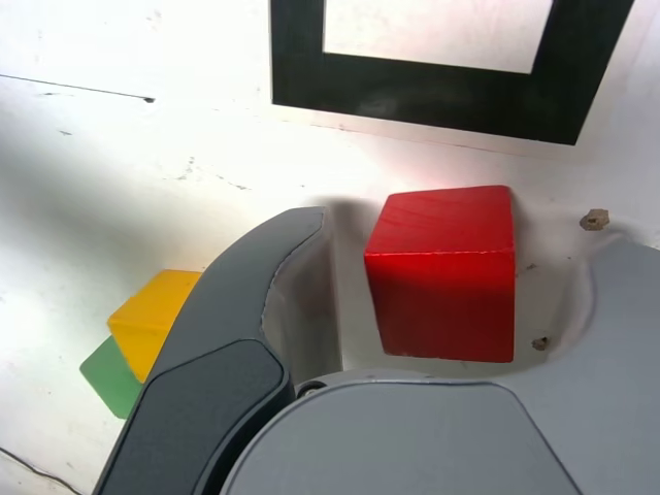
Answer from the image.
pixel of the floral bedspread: Not visible.
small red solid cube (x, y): (442,271)
